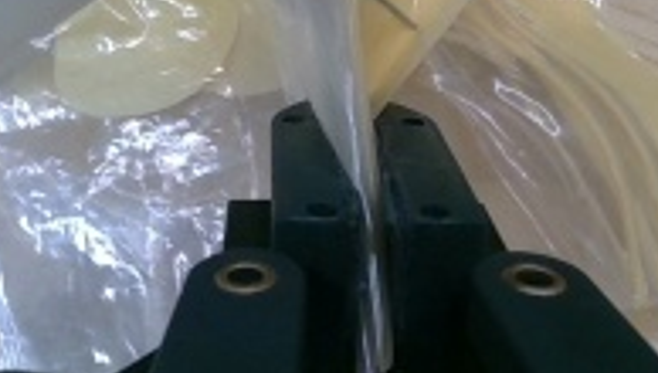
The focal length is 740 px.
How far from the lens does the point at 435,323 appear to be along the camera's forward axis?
80mm

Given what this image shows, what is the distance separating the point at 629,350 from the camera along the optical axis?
6.4cm

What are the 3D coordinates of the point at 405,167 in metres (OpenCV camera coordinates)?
(0.009, -0.002, 0.090)

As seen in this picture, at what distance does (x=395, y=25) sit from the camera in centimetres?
13.0

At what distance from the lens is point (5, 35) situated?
144 mm

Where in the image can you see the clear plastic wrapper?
(76, 242)

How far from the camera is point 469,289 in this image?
0.244 ft

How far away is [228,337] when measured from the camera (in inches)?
2.53

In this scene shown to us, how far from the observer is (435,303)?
7.9 centimetres

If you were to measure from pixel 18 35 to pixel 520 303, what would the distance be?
12.0 cm

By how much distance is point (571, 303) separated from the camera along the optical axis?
0.230ft

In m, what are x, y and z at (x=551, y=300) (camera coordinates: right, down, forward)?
(0.021, 0.010, 0.071)
